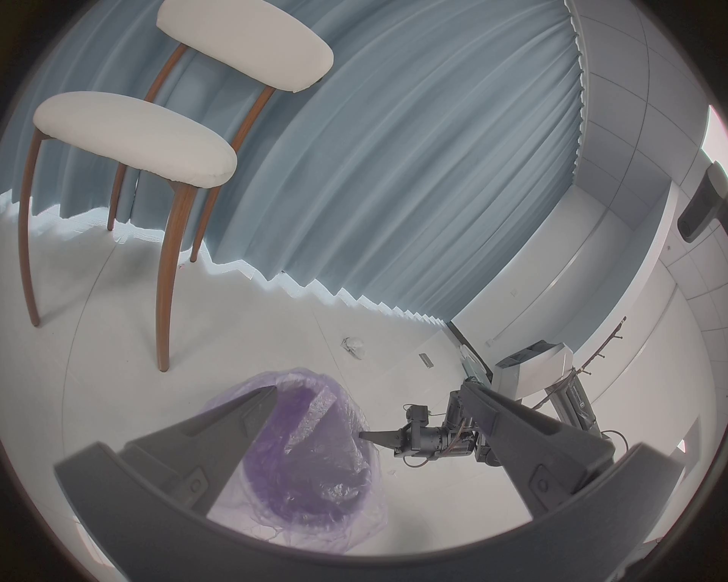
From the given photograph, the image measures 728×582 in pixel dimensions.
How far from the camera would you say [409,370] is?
106.8 cm

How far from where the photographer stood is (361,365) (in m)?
0.831

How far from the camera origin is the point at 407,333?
1.450 m

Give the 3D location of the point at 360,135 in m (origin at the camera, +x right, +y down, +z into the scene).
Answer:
(-0.011, -0.508, 0.536)

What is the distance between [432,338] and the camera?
1.776 m

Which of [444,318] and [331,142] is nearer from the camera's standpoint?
[331,142]

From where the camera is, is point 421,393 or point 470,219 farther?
point 470,219

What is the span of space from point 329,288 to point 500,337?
2.373 meters

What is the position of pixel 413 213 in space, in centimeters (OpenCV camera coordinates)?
(26.4, -41.6, 98.9)

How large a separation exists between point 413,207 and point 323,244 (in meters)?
0.448

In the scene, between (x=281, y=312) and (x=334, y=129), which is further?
(x=281, y=312)

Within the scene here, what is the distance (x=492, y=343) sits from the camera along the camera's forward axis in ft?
7.433

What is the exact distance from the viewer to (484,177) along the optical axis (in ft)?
3.066

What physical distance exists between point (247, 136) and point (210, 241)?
0.387 metres

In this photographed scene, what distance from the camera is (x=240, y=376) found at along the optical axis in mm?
442

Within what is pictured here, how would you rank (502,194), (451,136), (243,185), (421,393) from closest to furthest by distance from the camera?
(243,185)
(451,136)
(421,393)
(502,194)

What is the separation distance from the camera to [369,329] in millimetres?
1118

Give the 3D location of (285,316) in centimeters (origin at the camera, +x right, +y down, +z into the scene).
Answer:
(-30.8, 9.7, 74.0)

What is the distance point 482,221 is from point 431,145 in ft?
2.566

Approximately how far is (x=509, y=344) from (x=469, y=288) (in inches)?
38.18

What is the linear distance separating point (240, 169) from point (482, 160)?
1123 millimetres

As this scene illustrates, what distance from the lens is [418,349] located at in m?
1.368

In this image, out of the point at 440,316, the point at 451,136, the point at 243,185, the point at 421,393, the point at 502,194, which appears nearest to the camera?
the point at 243,185
